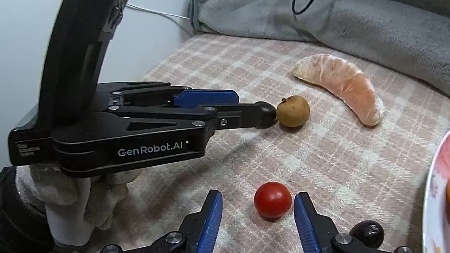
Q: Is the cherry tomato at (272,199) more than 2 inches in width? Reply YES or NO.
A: NO.
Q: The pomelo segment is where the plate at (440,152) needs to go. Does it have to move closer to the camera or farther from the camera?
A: farther
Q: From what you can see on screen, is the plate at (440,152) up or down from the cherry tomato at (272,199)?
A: up
